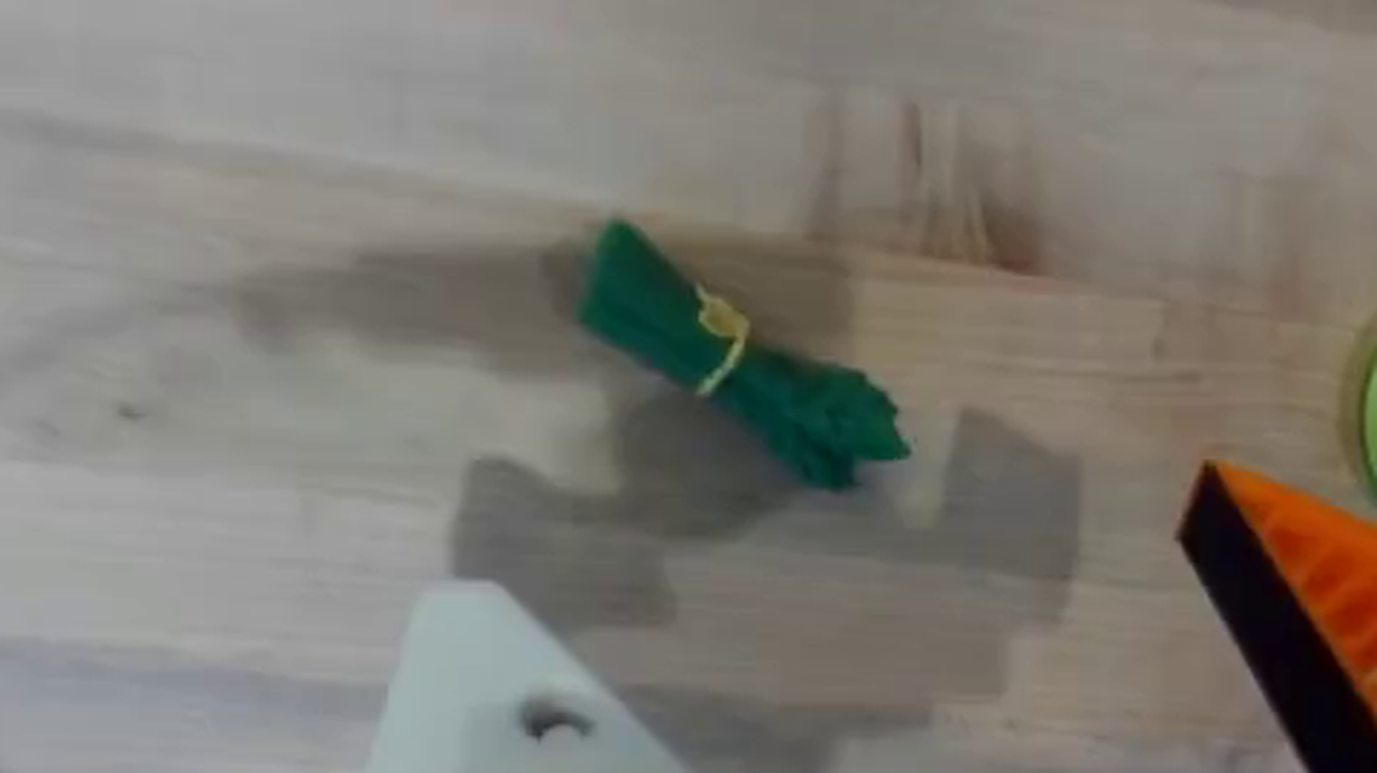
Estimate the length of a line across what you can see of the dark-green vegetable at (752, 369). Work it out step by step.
True span ≈ 9.6 cm
Endpoints: (591, 256), (882, 462)
Span in the image = √((882 − 591)² + (462 − 256)²) = 357 px
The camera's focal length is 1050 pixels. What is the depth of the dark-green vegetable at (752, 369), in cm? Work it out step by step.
Depth = focal length × true span ÷ span in the image = 1050 × 9.6 ÷ 357 = 28.2 cm
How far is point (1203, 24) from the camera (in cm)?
32.1
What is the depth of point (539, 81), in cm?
29.1
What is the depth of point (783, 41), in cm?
30.1
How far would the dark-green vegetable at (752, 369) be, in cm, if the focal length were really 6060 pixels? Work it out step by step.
Depth = focal length × true span ÷ span in the image = 6060 × 9.6 ÷ 357 = 163.0 cm
